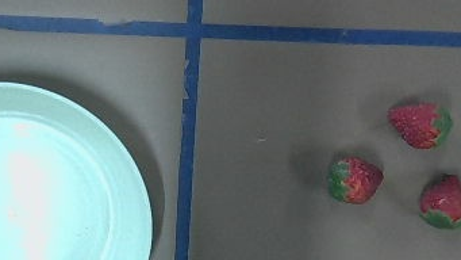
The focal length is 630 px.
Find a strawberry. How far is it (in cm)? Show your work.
Location: (422, 125)
Edges: (420, 103), (420, 148)
Span in pixels = 148 - 103 = 45 px
True span ≈ 2.9 cm
Distance from the camera = focal length · true span / span in pixels = 630 · 2.9 / 45 = 40.6 cm
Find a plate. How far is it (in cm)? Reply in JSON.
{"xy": [2, 192], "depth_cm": 44.3}
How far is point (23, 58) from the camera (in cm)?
42.5
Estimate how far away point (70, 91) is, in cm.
43.0
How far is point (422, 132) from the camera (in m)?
0.41
